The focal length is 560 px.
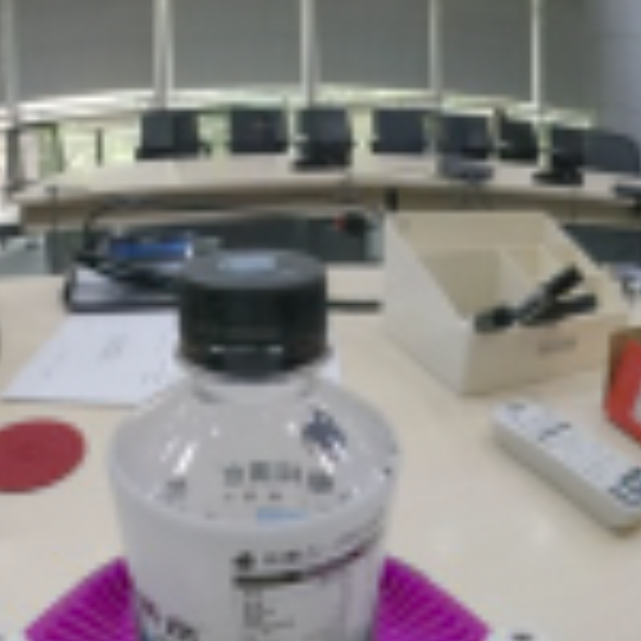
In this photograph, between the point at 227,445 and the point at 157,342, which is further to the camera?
the point at 157,342

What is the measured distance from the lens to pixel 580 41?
569.7 centimetres

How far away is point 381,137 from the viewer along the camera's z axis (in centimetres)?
510.8

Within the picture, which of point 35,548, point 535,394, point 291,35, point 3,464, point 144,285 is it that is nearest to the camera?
point 35,548

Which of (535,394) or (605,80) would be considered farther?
(605,80)

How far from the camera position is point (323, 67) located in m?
5.060

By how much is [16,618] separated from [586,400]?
1.513ft

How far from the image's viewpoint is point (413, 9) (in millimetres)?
5071

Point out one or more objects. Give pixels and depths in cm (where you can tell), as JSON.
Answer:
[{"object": "small flat white package", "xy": [573, 458], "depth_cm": 33.6}, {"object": "dark cap", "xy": [253, 291]}, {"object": "open cardboard box", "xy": [509, 291]}, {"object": "flat red disc", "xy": [28, 451], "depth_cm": 35.6}, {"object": "clear plastic water bottle", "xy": [253, 522]}]

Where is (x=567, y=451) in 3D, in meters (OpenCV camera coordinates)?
(0.167, 0.085, 0.342)

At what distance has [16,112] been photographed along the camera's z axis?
4278 millimetres

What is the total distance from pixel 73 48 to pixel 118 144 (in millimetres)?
1029

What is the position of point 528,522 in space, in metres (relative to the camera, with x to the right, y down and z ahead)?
(0.130, 0.121, 0.311)

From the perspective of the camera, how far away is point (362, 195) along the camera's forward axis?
1.771m

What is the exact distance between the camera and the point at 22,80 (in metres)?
4.204

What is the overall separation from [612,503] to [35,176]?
507.6 centimetres

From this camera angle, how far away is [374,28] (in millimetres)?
5051

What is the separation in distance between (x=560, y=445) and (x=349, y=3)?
18.220 feet
